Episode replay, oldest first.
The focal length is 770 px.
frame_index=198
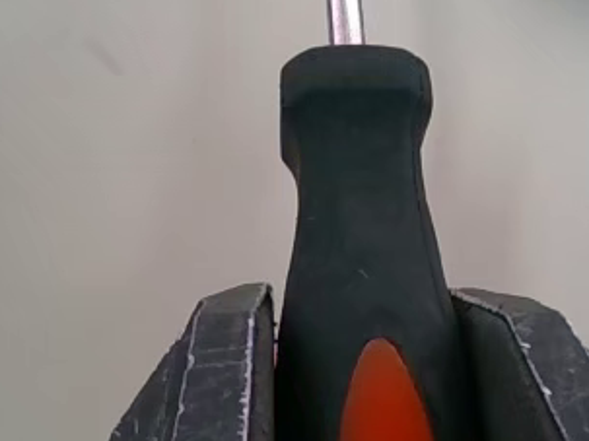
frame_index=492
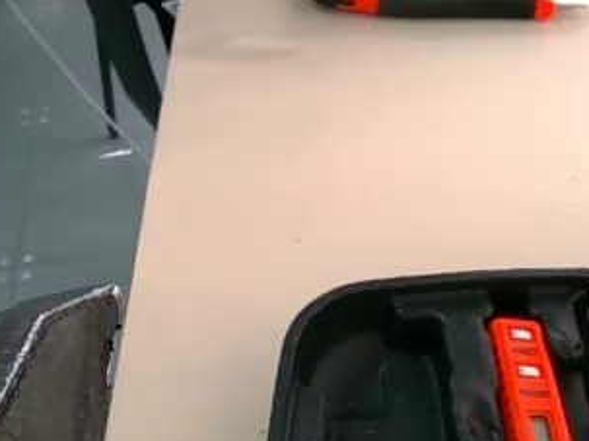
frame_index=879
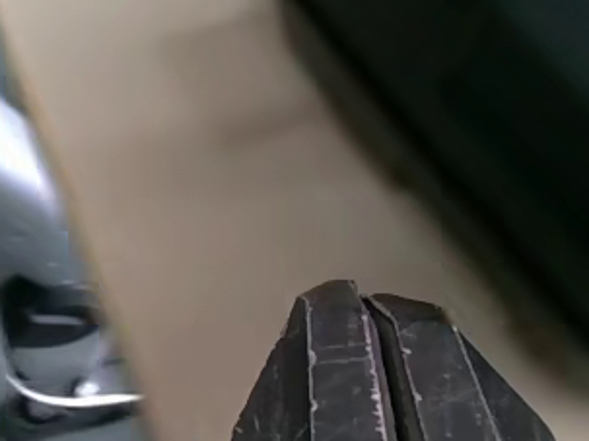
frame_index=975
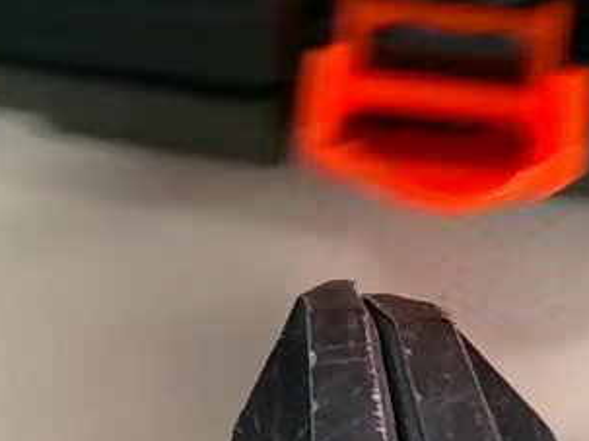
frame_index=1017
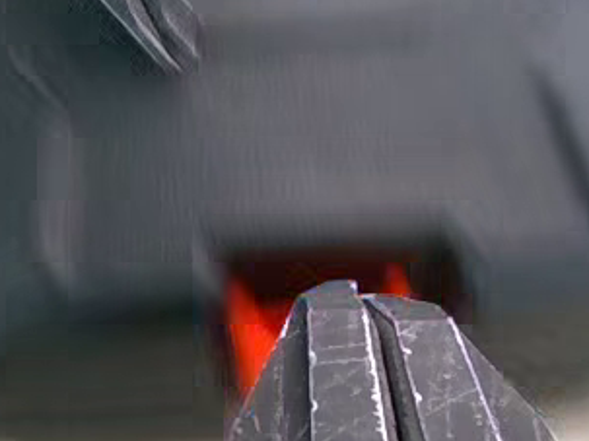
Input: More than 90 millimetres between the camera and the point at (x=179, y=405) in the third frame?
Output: Yes
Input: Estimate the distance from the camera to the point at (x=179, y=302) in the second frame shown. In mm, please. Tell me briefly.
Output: I'd estimate 294 millimetres.
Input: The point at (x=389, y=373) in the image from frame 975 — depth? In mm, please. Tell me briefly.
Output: 72 millimetres.
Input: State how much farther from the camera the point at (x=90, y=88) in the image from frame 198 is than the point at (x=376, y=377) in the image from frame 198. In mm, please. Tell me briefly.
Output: The gap is 78 millimetres.
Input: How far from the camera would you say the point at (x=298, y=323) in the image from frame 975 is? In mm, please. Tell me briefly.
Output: Close to 79 millimetres.
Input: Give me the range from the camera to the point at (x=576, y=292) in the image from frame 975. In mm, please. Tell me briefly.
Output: Estimated at 110 millimetres.
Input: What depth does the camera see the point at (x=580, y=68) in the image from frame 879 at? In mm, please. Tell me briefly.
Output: About 105 millimetres from the camera.
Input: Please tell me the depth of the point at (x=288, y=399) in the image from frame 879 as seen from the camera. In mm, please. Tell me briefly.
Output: That's 69 millimetres.
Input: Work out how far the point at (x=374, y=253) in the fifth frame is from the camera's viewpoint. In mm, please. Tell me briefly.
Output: 114 millimetres or so.
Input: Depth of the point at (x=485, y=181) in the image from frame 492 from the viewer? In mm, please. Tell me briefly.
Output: That's 332 millimetres.
